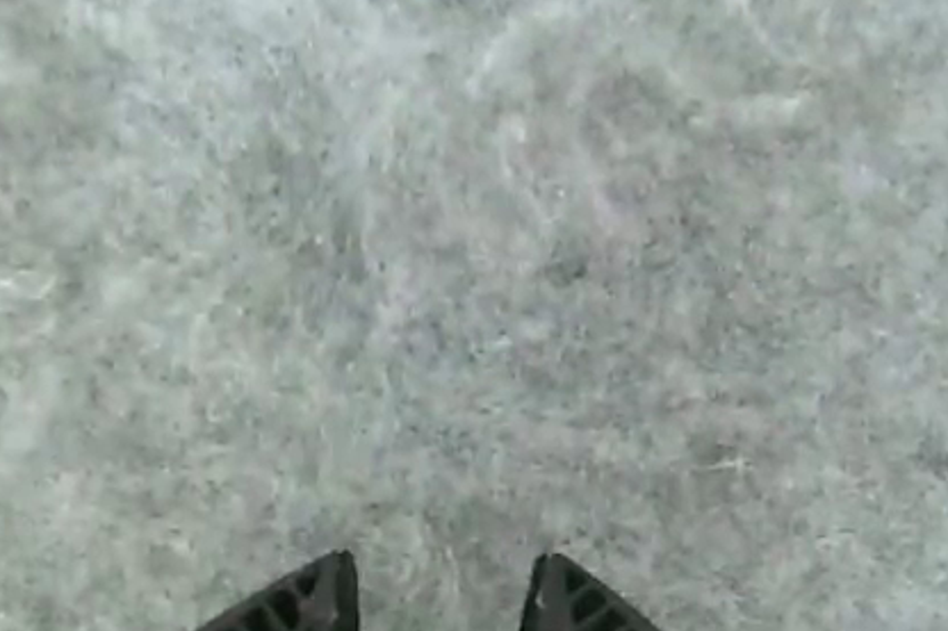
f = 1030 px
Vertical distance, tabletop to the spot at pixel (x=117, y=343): 0.0 inches
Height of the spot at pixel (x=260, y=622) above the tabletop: 1.0 inches
